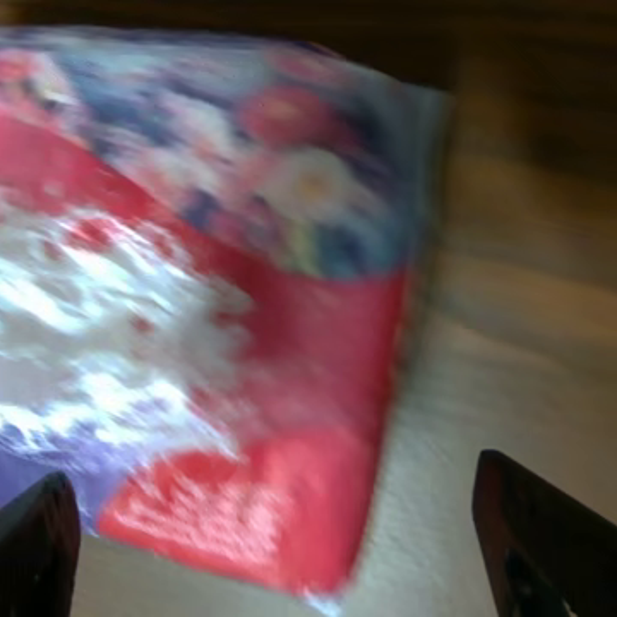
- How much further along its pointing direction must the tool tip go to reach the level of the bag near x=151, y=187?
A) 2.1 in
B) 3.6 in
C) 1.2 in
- C
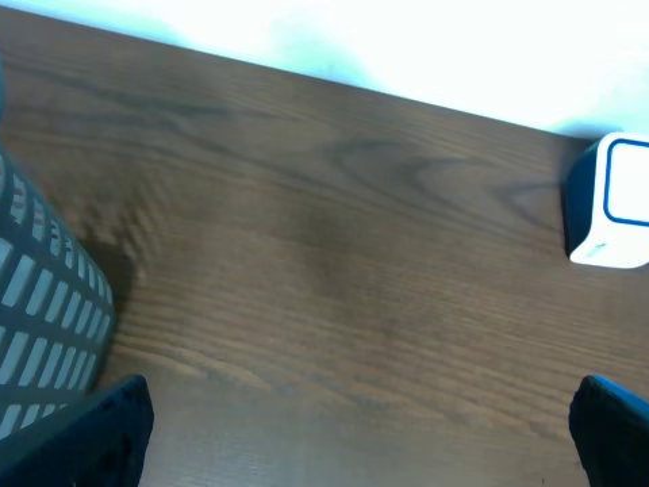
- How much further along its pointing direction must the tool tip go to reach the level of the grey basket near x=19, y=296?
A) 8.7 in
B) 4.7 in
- B
